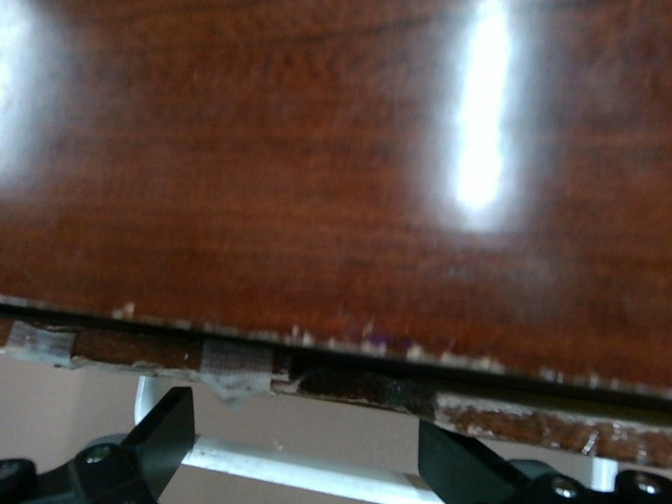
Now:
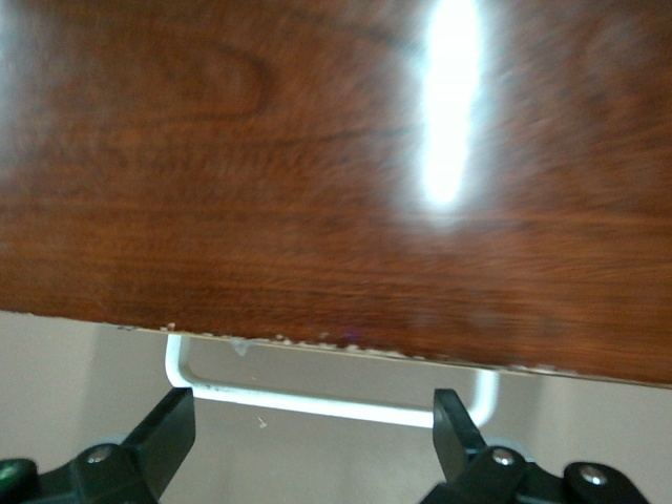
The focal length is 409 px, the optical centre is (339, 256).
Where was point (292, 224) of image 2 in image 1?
[319, 155]
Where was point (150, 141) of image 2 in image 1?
[117, 42]
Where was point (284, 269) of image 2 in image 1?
[304, 224]
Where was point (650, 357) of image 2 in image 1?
out of view
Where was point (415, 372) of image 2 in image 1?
hidden
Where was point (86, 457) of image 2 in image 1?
on the gripper
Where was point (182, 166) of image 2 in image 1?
[159, 76]
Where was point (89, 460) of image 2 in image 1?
on the gripper
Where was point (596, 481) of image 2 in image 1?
on the gripper
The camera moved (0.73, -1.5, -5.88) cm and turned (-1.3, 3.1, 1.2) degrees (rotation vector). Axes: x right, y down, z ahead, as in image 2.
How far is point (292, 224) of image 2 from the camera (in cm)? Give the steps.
Same point in image 1: (319, 155)
Lens distortion: small
Without the rotation = (319, 155) rotated by (1.3, -3.1, -1.2) degrees = (294, 145)
Parallax in y = 145 - 224 = -79 px
Pixels from centre = 145 - 256 = -111 px
Depth = (focal length * move down - pixels from centre * move ahead) / parallax = (409 * (-1.5) - (-111) * (-5.88)) / (-79) = (-613.5 - 652.68) / (-79) = -1266.18 / (-79) = 16.0 cm
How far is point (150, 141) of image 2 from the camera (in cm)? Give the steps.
Same point in image 1: (117, 42)
Lens distortion: small
Without the rotation = (117, 42) rotated by (1.3, -3.1, -1.2) degrees = (80, 28)
Parallax in y = 28 - 141 = -113 px
Pixels from centre = 28 - 256 = -228 px
Depth = (focal length * move down - pixels from centre * move ahead) / parallax = (409 * (-1.5) - (-228) * (-5.88)) / (-113) = (-613.5 - 1340.64) / (-113) = -1954.14 / (-113) = 17.3 cm
